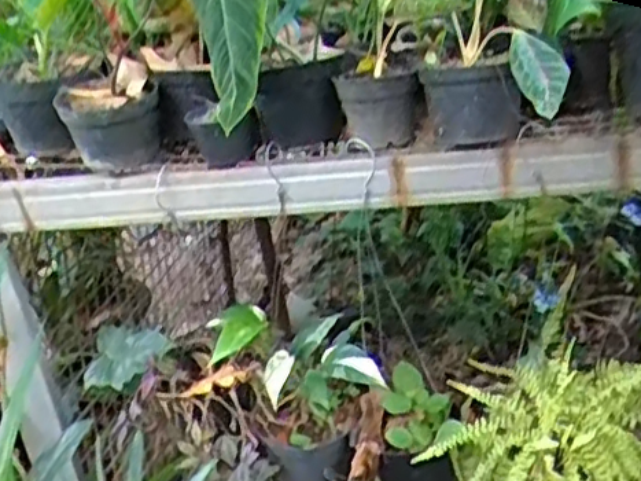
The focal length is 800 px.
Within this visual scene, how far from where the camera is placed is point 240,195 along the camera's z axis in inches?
46.74

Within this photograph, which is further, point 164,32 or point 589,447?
point 164,32

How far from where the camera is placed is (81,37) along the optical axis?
136.3cm

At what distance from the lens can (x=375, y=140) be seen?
3.728 feet

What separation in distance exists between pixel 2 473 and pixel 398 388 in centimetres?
60.4

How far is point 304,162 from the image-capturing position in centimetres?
114.3

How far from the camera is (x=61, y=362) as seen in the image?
6.656 feet

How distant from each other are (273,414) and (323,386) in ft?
0.294

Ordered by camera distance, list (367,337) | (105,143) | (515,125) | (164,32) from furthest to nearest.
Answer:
(367,337) > (164,32) > (105,143) > (515,125)

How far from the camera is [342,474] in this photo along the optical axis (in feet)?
4.204

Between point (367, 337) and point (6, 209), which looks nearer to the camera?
point (6, 209)

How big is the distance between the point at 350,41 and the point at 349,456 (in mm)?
689

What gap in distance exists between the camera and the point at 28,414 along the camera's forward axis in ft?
4.760

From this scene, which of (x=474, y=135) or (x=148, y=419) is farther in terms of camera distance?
(x=148, y=419)

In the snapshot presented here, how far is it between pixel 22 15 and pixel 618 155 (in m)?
0.918

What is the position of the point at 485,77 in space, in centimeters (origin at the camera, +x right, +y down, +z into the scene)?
(21.0, -20.8, 101.7)

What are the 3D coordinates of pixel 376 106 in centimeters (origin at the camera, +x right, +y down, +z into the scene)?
(7.8, -18.5, 110.7)

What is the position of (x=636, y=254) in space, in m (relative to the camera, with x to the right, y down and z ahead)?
(0.841, 0.038, 2.102)

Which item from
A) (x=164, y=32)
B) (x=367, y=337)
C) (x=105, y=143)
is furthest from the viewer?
(x=367, y=337)

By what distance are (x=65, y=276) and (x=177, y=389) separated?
88.7 cm

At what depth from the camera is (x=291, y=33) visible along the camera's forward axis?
1.283 m

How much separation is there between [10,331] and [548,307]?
1727 millimetres

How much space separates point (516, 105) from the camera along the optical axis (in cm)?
103.1
